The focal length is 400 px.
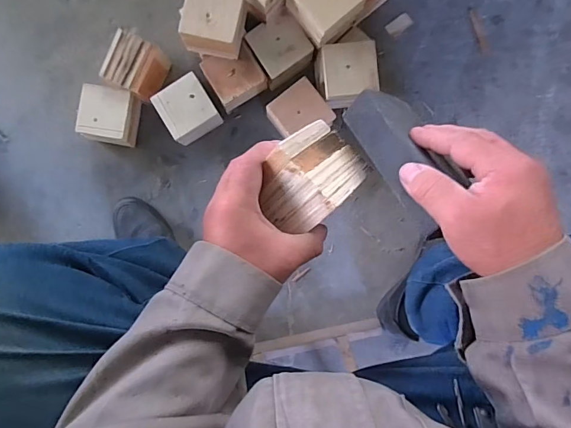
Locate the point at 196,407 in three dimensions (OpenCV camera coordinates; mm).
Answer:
(-71, 155, 316)

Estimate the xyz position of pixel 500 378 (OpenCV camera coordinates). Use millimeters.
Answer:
(155, 119, 307)

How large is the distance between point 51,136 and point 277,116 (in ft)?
1.57

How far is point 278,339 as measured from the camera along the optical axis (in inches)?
30.93

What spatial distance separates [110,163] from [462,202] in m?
0.70

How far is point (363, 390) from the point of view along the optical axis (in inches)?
10.61

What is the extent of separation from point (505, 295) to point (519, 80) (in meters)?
0.66

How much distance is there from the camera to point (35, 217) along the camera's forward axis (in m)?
0.80

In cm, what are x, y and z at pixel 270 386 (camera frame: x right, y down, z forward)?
(-1.1, 11.8, 27.4)

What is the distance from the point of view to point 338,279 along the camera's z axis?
0.79 m

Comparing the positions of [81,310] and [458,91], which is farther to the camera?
[458,91]

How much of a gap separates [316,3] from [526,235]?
1.698ft

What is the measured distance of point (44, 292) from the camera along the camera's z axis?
13.39 inches

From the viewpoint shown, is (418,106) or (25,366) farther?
(418,106)

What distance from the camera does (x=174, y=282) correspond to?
335 millimetres

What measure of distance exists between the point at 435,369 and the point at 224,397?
0.19m

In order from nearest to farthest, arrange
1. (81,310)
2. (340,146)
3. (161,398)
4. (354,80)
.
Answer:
(161,398) < (81,310) < (340,146) < (354,80)

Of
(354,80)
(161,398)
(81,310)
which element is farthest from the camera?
(354,80)

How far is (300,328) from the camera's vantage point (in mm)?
791

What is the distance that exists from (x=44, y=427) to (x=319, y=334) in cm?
54.1

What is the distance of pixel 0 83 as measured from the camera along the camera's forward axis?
2.633ft

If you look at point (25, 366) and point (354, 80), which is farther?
point (354, 80)

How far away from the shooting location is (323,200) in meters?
0.34
